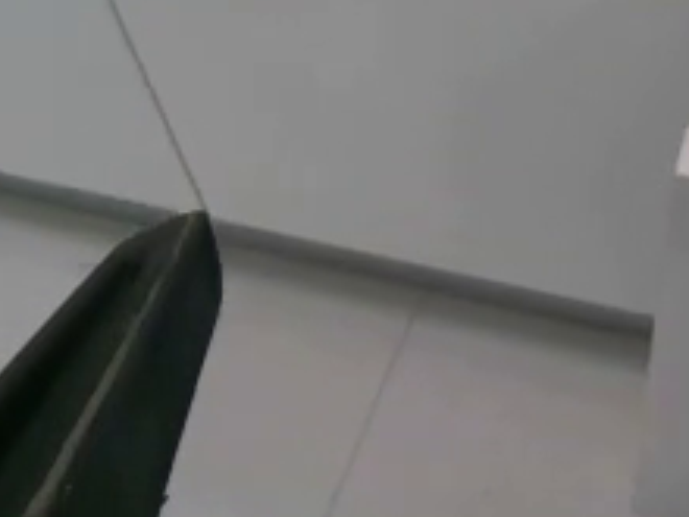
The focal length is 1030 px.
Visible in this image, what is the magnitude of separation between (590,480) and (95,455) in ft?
2.262

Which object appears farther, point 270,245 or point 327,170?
point 270,245

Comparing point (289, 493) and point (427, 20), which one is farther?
point (289, 493)

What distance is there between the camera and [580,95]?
1.879 ft

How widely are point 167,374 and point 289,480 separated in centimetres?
68.8

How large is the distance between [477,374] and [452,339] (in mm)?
39

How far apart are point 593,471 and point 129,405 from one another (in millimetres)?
686

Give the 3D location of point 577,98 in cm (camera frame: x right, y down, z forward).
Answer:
(13.4, -9.2, 57.6)

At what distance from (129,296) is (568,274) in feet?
2.013

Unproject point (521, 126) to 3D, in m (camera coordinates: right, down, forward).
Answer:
(0.107, -0.080, 0.612)

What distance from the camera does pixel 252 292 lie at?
0.901 m

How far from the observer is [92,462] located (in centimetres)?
10.0

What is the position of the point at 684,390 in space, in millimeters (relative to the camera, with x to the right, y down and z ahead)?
(109, 43, 316)

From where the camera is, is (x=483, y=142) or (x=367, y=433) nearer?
(x=483, y=142)

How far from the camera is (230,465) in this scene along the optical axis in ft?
2.648

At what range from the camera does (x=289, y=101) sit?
679mm

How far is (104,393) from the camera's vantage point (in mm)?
104

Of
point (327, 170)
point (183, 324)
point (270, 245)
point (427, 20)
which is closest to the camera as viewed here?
point (183, 324)

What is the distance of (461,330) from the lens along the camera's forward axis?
2.747ft

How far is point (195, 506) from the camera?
793 millimetres

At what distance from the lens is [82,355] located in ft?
0.361

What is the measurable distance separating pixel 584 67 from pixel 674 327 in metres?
0.296

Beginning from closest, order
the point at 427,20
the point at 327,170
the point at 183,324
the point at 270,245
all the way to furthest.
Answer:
the point at 183,324 → the point at 427,20 → the point at 327,170 → the point at 270,245
